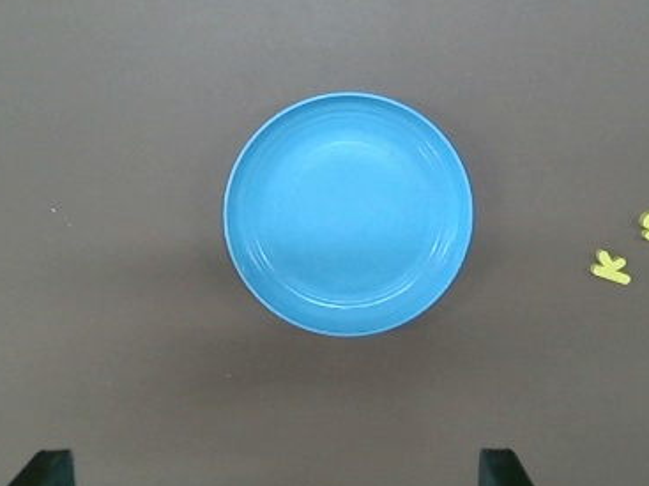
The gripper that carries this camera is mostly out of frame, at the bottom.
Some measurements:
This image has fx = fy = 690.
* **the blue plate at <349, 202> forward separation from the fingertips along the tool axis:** 40.1 centimetres
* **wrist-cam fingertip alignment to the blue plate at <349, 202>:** 3.2 centimetres right, 3.0 centimetres up
